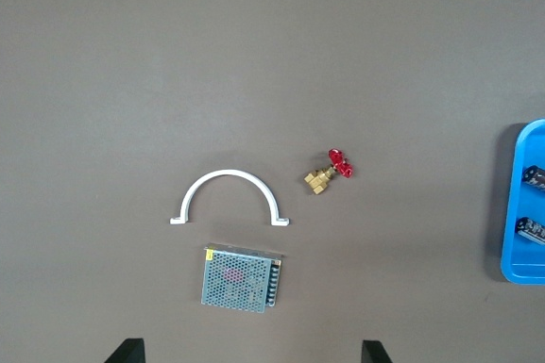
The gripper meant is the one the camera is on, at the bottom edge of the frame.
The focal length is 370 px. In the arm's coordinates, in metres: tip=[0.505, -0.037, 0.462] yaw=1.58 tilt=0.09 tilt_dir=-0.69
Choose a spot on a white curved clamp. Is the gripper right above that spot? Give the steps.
White curved clamp: pixel (276, 222)
Where the gripper would land: (285, 215)
Error right in the picture ≈ -0.015 m
Error up in the picture ≈ -0.007 m
Picture right, in the arm's axes = (cos(yaw), sin(yaw)) = (cos(1.58), sin(1.58)) = (-0.009, 1.000)
Picture up, in the arm's axes = (-sin(yaw), cos(yaw)) = (-1.000, -0.009)
Move = error right * picture right + error up * picture up = -0.015 * (-0.009, 1.000) + (-0.007) * (-1.000, -0.009) = (0.007, -0.015) m
Target = tip + move = (0.505, -0.037) + (0.007, -0.015) = (0.512, -0.052) m
Length of the move = sqrt(0.007^2 + (-0.015)^2) = 0.017 m
Lined up (within 0.02 m)? 0.017 < 0.02, so yes
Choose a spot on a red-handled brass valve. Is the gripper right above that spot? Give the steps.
Red-handled brass valve: pixel (317, 179)
Where the gripper would land: (285, 215)
Error right in the picture ≈ 0.053 m
Error up in the picture ≈ 0.062 m
Picture right, in the arm's axes = (cos(yaw), sin(yaw)) = (cos(1.58), sin(1.58)) = (-0.009, 1.000)
Picture up, in the arm's axes = (-sin(yaw), cos(yaw)) = (-1.000, -0.009)
Move = error right * picture right + error up * picture up = 0.053 * (-0.009, 1.000) + 0.062 * (-1.000, -0.009) = (-0.062, 0.052) m
Target = tip + move = (0.505, -0.037) + (-0.062, 0.052) = (0.443, 0.015) m
Length of the move = sqrt((-0.062)^2 + 0.052^2) = 0.081 m
Lined up (within 0.02 m)? 0.081 >= 0.02, so no
